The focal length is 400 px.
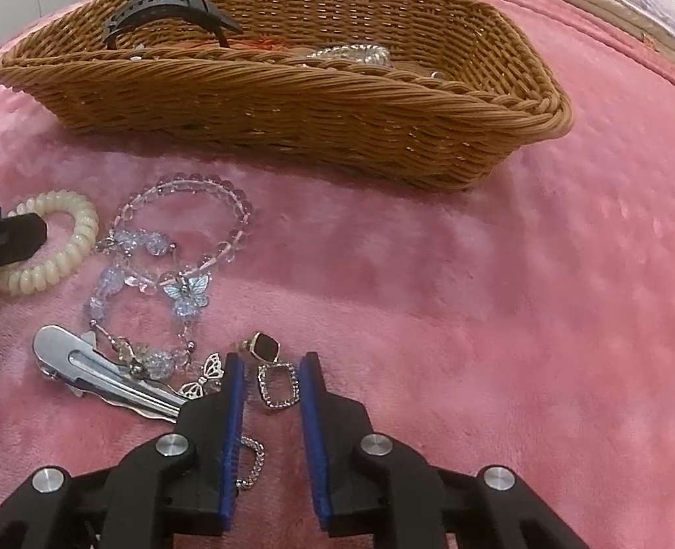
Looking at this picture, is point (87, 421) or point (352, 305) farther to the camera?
point (352, 305)

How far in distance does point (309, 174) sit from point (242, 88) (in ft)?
0.18

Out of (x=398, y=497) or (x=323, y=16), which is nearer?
(x=398, y=497)

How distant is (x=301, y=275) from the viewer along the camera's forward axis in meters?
0.14

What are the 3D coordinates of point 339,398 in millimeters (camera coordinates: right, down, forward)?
(1, 31, 99)

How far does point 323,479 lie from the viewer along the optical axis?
7.5 cm

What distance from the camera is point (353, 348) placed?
0.13 meters

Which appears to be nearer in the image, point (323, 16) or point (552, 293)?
point (552, 293)

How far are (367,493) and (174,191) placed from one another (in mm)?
143

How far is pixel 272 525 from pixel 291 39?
294mm

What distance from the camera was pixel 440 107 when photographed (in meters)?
0.12

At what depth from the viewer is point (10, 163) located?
0.17m

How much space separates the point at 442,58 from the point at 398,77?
0.16 metres

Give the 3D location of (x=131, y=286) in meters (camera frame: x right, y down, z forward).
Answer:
(-0.072, 0.005, 0.129)

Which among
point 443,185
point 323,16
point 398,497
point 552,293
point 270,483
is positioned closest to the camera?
point 398,497

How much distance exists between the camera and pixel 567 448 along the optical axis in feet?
0.36

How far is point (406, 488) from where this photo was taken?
69mm

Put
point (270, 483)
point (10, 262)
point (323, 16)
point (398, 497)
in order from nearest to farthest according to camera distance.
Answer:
1. point (398, 497)
2. point (270, 483)
3. point (10, 262)
4. point (323, 16)

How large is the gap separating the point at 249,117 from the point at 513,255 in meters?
0.13

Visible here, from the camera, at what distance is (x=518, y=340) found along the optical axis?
0.448 feet

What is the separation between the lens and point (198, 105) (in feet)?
0.51

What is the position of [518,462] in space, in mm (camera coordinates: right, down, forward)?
(59, 57, 108)

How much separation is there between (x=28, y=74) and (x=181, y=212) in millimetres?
106
